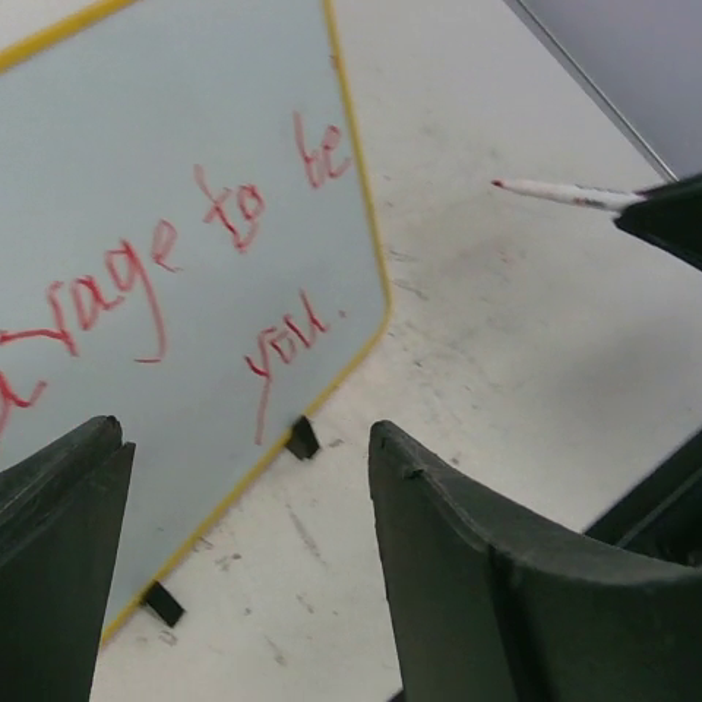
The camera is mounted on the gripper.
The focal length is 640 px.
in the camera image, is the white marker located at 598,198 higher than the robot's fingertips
yes
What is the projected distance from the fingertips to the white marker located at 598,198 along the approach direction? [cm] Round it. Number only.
19
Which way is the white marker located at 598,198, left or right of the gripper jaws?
right
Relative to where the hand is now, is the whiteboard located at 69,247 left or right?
left
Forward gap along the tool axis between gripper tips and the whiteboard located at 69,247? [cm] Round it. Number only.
13
